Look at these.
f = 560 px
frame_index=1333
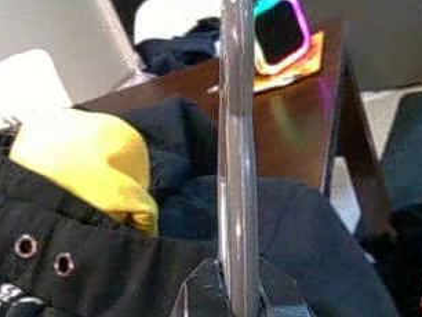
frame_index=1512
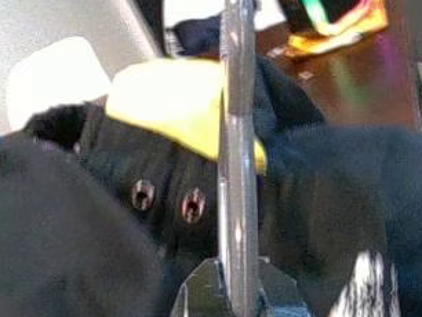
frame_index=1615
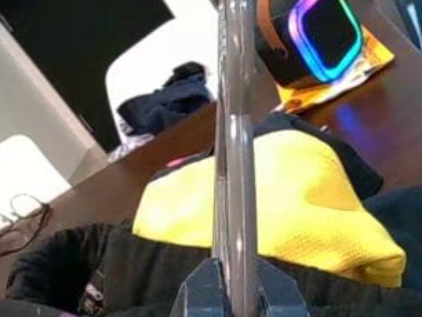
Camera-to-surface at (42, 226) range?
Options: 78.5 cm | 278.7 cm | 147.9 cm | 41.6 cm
78.5 cm
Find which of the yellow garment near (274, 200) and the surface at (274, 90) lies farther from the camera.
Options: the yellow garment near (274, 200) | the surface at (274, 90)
the surface at (274, 90)
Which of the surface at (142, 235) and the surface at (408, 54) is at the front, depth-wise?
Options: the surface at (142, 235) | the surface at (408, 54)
the surface at (142, 235)
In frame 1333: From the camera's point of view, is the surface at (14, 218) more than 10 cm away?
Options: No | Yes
Yes
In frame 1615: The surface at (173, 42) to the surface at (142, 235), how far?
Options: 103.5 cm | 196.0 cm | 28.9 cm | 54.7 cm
103.5 cm
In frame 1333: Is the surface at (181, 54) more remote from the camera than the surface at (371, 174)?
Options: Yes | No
Yes
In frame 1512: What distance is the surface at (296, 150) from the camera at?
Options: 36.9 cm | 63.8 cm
36.9 cm
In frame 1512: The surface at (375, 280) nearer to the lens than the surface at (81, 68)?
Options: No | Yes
Yes
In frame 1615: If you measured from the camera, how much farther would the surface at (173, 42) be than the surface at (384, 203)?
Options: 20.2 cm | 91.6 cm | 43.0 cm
91.6 cm
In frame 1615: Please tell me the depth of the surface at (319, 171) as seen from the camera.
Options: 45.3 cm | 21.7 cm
21.7 cm
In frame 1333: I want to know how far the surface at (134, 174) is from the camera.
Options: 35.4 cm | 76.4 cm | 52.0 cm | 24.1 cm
35.4 cm
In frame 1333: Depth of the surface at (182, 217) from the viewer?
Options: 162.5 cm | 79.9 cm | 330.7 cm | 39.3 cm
39.3 cm
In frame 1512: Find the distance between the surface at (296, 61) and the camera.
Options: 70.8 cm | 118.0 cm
70.8 cm
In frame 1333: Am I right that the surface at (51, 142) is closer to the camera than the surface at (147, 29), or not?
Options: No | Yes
Yes
